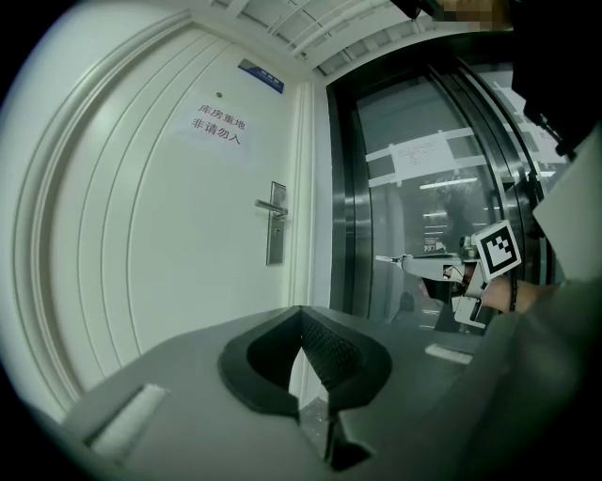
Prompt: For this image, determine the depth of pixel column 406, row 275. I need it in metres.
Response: 0.59 m or so.

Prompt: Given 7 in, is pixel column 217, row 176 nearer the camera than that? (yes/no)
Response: no

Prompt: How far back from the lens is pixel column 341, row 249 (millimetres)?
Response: Estimated at 724 mm.

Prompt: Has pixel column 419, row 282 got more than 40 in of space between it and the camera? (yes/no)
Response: no

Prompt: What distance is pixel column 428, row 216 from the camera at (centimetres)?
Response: Around 54 cm.

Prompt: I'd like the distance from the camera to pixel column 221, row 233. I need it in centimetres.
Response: Its depth is about 41 cm.

